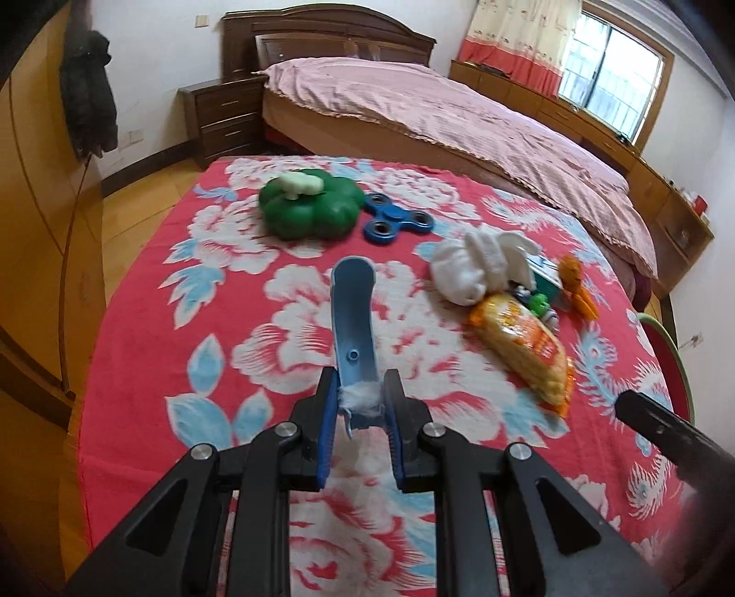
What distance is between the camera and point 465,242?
0.19 meters

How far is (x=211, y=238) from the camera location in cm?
21.0

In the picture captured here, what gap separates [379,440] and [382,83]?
164.3 centimetres

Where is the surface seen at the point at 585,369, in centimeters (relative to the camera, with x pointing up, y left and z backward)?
(-5.5, -18.5, -17.9)

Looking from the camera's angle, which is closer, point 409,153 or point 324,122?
point 409,153

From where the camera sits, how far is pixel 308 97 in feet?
3.34

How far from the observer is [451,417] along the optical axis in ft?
0.49

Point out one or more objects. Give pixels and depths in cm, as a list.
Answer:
- worktop (257, 368): 15.1 cm
- desk (151, 330): 15.1 cm
- curved blue plastic strip (351, 321): 11.9 cm

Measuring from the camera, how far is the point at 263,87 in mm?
1147

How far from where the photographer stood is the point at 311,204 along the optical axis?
0.21 m

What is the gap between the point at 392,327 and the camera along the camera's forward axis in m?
0.18

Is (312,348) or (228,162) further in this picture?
(228,162)

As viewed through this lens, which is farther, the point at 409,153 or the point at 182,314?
the point at 409,153

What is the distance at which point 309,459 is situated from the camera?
0.230 ft

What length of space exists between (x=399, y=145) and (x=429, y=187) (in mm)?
659

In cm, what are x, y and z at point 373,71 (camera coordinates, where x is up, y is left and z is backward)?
(144.4, -5.5, -131.8)

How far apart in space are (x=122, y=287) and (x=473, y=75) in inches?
141.42

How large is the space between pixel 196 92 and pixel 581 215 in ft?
5.56
